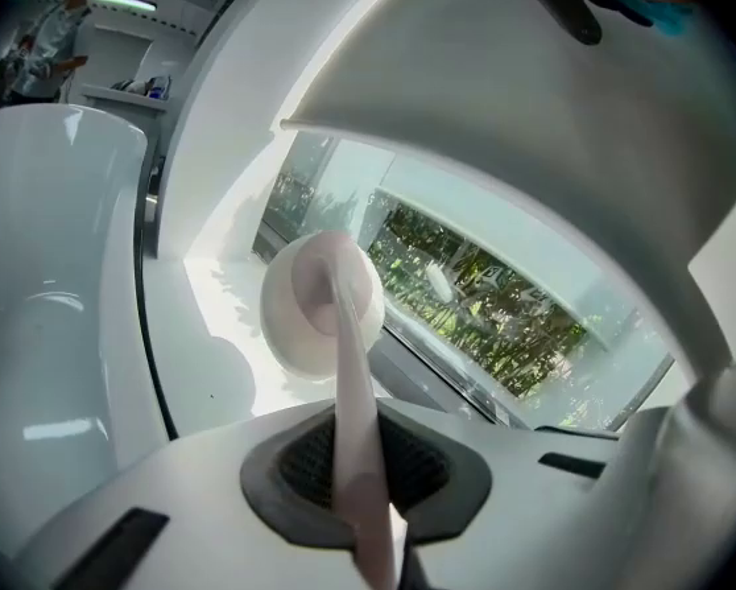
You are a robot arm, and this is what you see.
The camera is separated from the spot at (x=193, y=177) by 25 centimetres.
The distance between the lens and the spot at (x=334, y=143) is 62 centimetres.
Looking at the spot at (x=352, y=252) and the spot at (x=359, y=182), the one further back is the spot at (x=359, y=182).
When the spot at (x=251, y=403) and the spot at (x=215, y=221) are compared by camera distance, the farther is the spot at (x=215, y=221).
